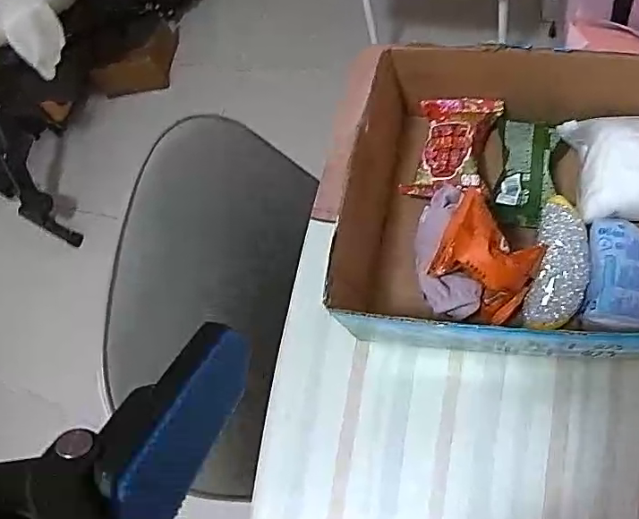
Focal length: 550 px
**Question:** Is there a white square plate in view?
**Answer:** no

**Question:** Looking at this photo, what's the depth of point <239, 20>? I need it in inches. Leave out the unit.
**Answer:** 71.1

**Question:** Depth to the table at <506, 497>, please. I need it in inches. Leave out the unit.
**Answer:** 16.3

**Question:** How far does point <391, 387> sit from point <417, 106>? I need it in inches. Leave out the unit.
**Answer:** 11.2

